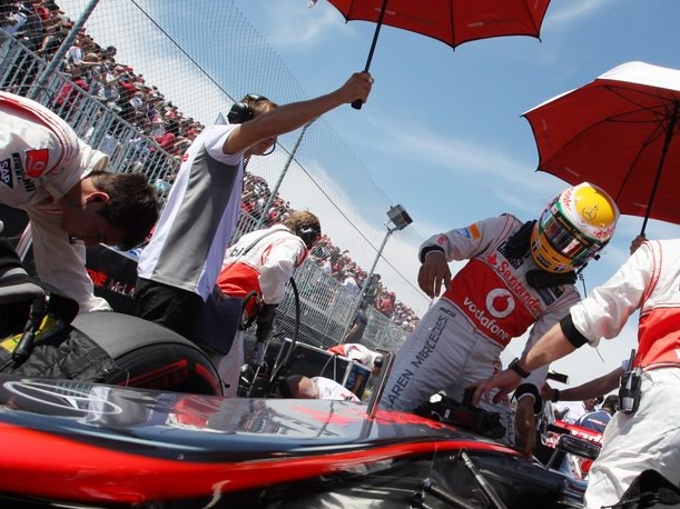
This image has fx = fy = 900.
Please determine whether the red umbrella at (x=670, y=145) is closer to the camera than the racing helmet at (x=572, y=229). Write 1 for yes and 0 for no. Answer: 0
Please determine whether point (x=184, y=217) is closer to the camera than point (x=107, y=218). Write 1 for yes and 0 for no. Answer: 0
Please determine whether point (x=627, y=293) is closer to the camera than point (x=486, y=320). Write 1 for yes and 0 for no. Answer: 1
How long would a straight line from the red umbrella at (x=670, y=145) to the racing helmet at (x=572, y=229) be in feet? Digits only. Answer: 3.7
